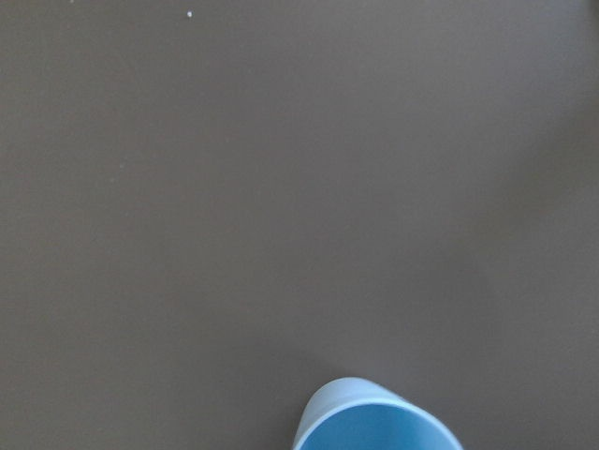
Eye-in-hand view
distance camera the spot at [97, 232]
Tell me briefly. 0.266 meters.
How far is it from the spot at [141, 392] over to the spot at [97, 232]? Tell me briefly. Approximately 0.099 meters.
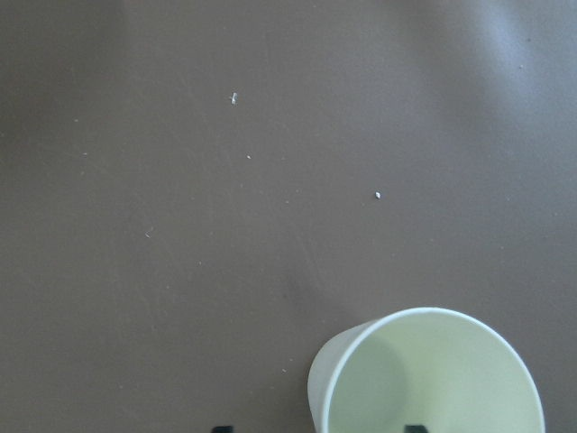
distance camera the spot at [475, 198]
Tell me briefly. 0.251 meters.
How far is it from the spot at [105, 165] over to the spot at [224, 98]? Tell me briefly. Approximately 0.075 meters.
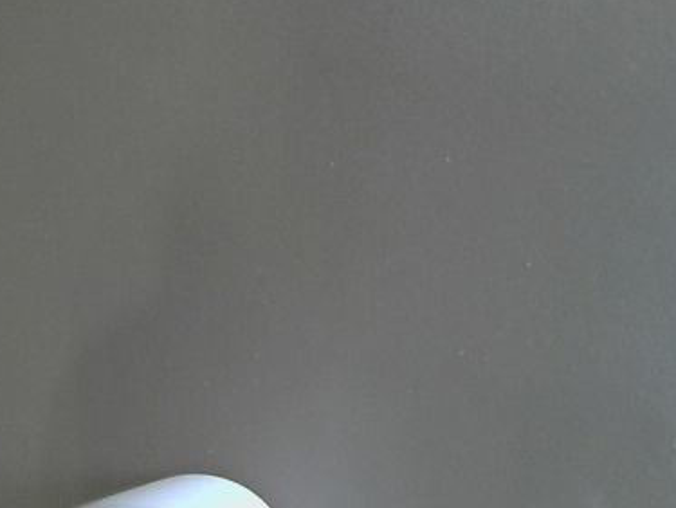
distance camera the spot at [345, 465]
Tell me briefly. 0.247 meters.
How far is it from the spot at [157, 155] over to the spot at [595, 181]? Tell me briefly. Approximately 0.132 meters.
